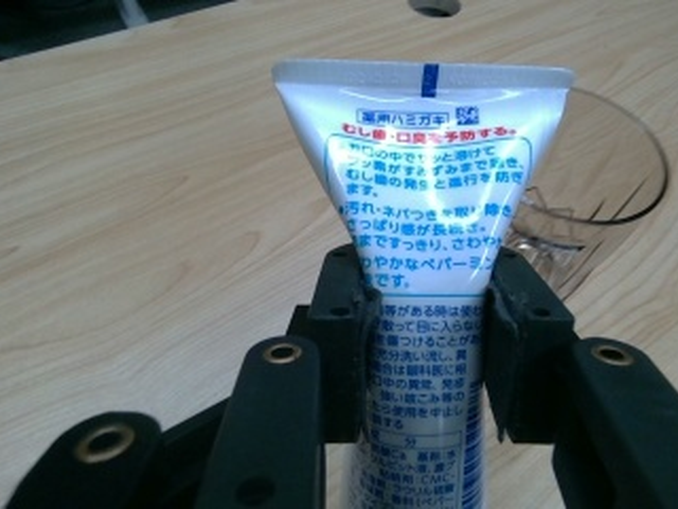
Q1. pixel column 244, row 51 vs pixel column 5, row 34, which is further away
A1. Pixel column 5, row 34

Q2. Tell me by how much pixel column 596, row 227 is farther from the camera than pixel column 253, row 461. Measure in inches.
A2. ~4.2 in

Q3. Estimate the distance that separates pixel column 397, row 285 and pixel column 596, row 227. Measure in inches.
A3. ~4.3 in

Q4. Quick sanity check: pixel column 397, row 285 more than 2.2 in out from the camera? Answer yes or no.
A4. Yes

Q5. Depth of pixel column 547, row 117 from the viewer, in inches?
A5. ~3.2 in

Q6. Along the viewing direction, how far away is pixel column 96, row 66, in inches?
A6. ~14.0 in

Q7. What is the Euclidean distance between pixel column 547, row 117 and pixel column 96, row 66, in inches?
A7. ~14.5 in

